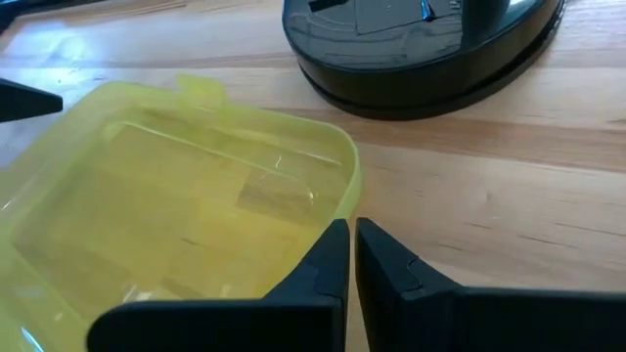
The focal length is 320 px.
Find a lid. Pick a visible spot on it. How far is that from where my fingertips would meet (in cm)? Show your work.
Where the fingertips would meet: pixel (350, 231), depth ~ 10.9 cm
Lid: pixel (405, 59), depth ~ 12.6 cm
Forward = object depth - fingertip depth = 12.6 - 10.9 = 1.7 cm
Right of the fingertips ~ 2.4 cm
Down from the fingertips ~ -6.6 cm
Straight-line distance = sqrt(forward**2 + right**2 + down**2) = sqrt(1.7**2 + 2.4**2 + (-6.6)**2) = 7.2 cm
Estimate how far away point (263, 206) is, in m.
0.15
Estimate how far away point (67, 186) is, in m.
0.22
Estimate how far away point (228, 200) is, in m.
0.16
